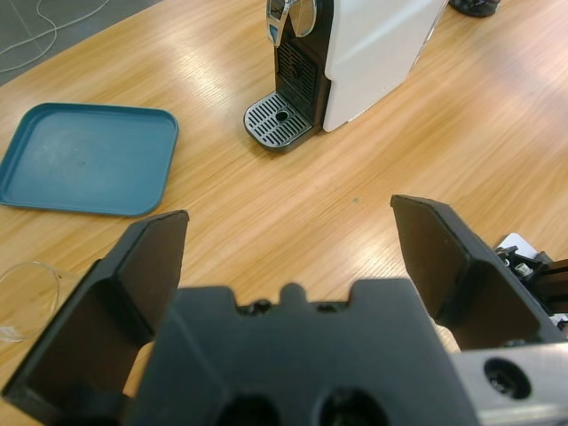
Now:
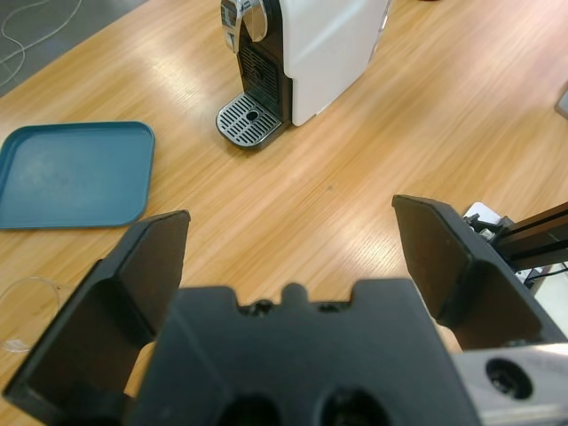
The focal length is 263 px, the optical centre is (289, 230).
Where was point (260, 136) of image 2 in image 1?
[288, 138]
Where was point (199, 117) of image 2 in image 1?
[226, 112]
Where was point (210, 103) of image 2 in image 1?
[239, 99]
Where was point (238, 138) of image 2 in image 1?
[264, 138]
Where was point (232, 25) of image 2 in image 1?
[277, 17]
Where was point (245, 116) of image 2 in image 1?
[274, 116]
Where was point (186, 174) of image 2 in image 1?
[207, 169]
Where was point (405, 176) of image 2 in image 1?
[437, 196]
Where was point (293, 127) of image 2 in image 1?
[322, 132]
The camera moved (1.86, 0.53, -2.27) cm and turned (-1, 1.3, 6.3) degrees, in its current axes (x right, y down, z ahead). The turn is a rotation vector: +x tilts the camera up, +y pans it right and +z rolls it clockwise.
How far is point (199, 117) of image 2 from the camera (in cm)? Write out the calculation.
Same point in image 1: (226, 112)
Lens distortion: small
Corrected for the turn = (226, 112) rotated by (1, -1.3, -6.3) degrees = (206, 114)
Parallax in x = 206 - 199 = 7 px, too small to triangulate
Depth by eye: about 42.4 cm
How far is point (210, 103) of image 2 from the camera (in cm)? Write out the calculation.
Same point in image 1: (239, 99)
Lens distortion: small
Corrected for the turn = (239, 99) rotated by (1, -1.3, -6.3) degrees = (218, 99)
Parallax in x = 218 - 210 = 8 px, too small to triangulate
Depth by eye: about 43.3 cm
